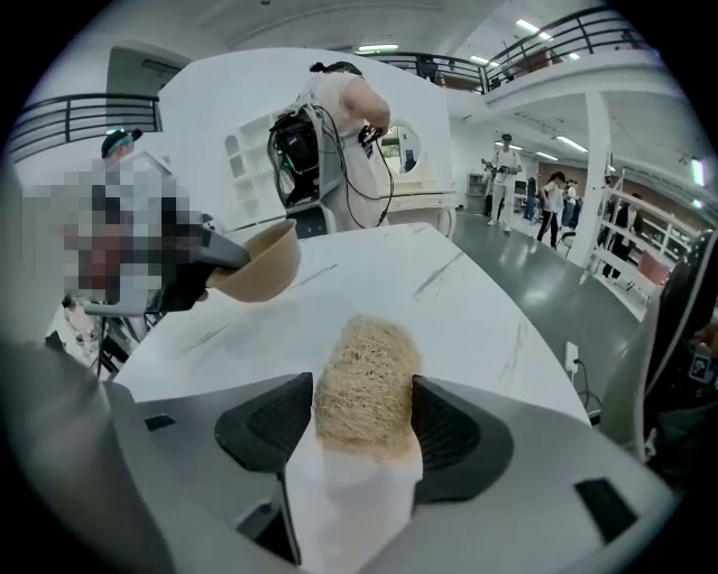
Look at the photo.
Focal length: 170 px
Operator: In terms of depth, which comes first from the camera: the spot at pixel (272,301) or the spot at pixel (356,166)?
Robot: spot at pixel (272,301)
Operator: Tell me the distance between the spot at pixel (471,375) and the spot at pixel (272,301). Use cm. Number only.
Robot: 27.9
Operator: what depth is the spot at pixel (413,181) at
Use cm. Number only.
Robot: 177.7
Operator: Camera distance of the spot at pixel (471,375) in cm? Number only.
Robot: 11.8
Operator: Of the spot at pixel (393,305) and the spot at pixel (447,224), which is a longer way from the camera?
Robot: spot at pixel (447,224)
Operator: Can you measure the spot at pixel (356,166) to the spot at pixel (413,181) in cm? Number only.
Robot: 159.2
